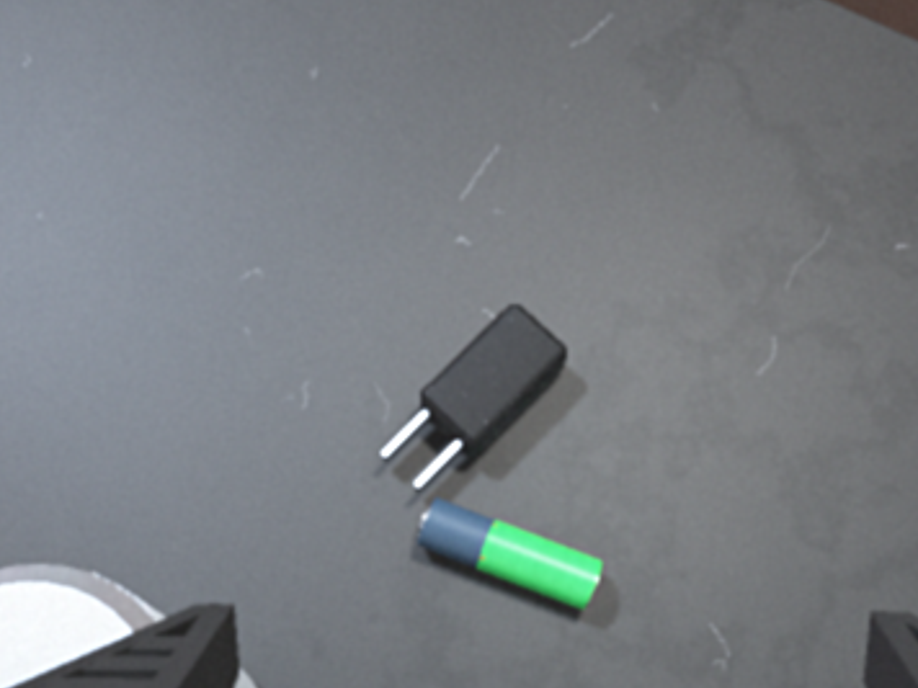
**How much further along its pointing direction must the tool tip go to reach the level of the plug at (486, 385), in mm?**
211 millimeters

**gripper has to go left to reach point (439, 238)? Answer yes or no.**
yes

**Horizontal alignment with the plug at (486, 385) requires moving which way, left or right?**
left

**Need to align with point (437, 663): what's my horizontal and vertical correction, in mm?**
left by 32 millimeters; down by 102 millimeters

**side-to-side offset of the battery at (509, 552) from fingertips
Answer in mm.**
left by 12 millimeters

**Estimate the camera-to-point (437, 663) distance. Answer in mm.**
362 millimeters

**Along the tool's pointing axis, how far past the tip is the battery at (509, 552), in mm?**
186 millimeters

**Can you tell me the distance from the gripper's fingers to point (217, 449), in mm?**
235 millimeters

